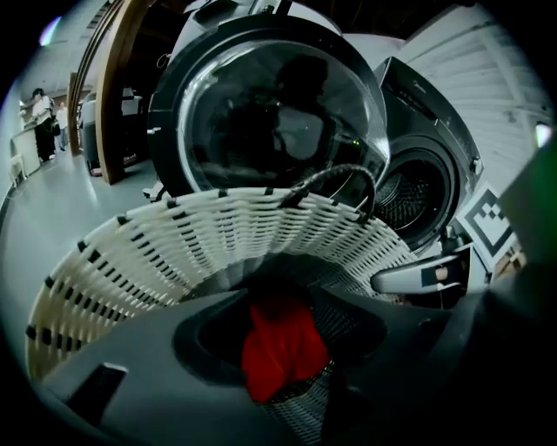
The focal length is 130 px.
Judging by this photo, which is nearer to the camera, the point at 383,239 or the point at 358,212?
the point at 358,212

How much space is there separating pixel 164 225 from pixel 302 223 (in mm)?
145

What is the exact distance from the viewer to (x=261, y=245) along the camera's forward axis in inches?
7.26

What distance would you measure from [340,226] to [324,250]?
0.070 metres

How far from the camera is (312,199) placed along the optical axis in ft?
0.462

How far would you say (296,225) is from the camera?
0.169 metres

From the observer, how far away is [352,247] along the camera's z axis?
227mm

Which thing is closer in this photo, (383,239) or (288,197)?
(288,197)

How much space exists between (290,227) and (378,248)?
7.38 inches

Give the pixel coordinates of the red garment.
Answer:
[283, 349]

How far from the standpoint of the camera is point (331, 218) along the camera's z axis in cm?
16.7

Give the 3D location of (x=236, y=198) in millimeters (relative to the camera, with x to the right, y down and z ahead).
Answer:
(-35, -22, 107)

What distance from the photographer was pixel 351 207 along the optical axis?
162 millimetres

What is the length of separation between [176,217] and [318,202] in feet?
0.458

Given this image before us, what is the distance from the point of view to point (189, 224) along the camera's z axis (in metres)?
0.094

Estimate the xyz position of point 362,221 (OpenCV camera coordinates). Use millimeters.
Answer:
(127, -3, 177)

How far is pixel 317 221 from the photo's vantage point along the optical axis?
16.9 cm

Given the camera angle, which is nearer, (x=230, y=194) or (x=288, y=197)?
(x=230, y=194)
